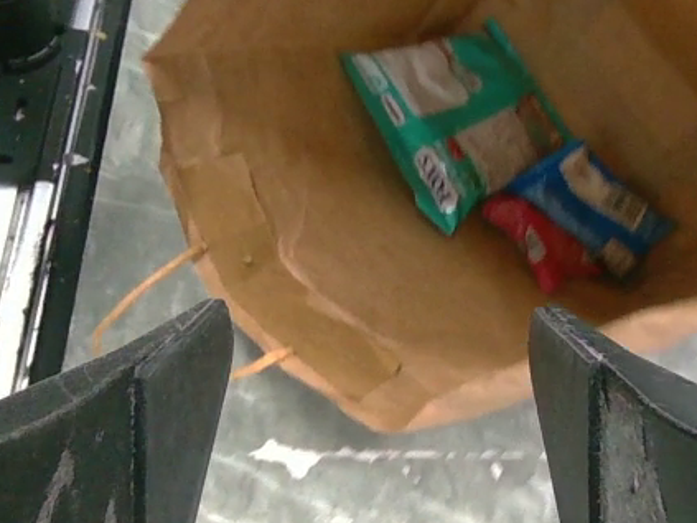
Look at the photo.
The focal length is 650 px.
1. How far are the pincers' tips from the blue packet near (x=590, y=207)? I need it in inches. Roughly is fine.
13 inches.
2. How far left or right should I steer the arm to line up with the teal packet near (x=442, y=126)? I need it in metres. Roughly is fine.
Right by 0.03 metres.
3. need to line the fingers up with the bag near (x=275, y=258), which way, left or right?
Left.
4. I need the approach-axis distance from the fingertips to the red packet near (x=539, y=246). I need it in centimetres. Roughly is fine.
19 centimetres.
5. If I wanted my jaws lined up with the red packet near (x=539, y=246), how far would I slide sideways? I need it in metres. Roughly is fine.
Right by 0.09 metres.
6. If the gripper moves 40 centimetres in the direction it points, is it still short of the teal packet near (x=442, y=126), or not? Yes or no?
No.
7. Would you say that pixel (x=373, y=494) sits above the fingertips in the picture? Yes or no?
No.
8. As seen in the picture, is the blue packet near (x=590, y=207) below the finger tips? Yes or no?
No.
